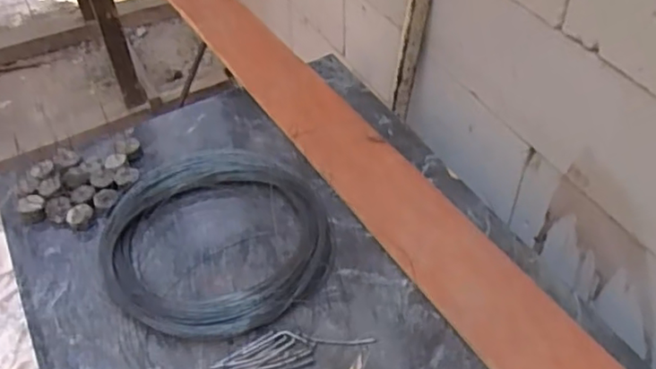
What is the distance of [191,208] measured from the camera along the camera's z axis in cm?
90.7

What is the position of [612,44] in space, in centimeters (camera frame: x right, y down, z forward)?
(34.7, -17.1, 76.1)

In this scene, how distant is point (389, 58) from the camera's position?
4.275 feet

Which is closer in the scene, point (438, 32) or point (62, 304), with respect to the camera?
point (62, 304)

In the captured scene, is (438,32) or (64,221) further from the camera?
(438,32)

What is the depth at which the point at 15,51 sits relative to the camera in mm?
2271

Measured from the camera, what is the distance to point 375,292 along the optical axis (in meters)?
0.792

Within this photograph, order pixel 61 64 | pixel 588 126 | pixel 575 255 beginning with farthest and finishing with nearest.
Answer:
pixel 61 64
pixel 575 255
pixel 588 126

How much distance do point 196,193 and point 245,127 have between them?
16.6 cm

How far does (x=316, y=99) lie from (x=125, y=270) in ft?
1.418

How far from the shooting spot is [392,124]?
99.4 centimetres

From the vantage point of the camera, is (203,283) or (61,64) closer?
(203,283)

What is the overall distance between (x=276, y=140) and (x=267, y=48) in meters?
0.215

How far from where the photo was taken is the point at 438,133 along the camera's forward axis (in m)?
1.136

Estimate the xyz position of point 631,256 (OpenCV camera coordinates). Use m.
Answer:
(0.409, 0.097, 0.842)

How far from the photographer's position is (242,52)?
1.136 metres

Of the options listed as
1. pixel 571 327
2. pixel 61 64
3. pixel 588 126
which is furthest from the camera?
pixel 61 64

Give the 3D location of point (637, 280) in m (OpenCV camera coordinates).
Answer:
(0.417, 0.130, 0.841)

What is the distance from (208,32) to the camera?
1.182 m

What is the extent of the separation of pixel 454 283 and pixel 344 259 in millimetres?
146

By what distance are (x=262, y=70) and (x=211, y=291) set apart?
453 mm

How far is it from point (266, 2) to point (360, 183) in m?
1.016

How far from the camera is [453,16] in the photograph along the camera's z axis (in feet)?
3.342
